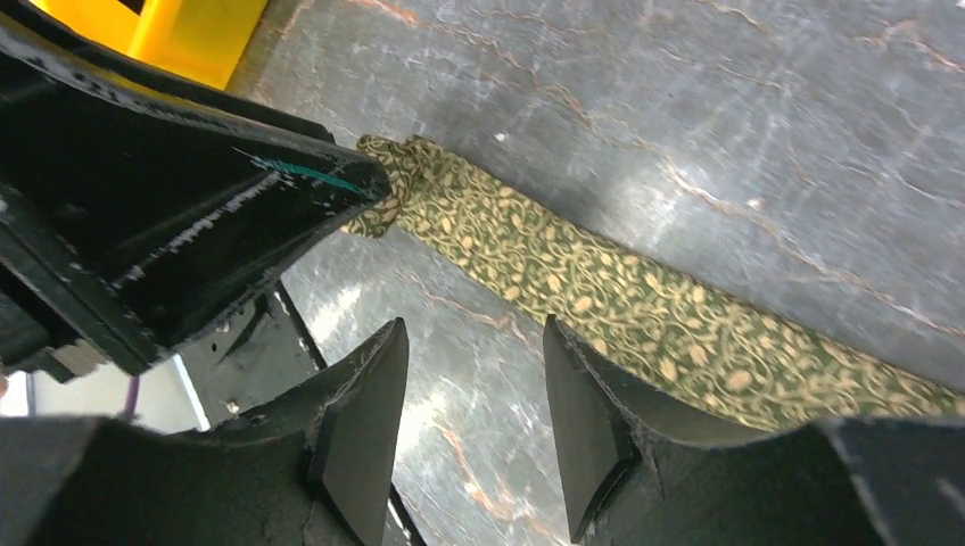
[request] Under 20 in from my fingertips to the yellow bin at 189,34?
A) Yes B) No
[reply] A
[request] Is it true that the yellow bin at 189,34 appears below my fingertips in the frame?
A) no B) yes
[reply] A
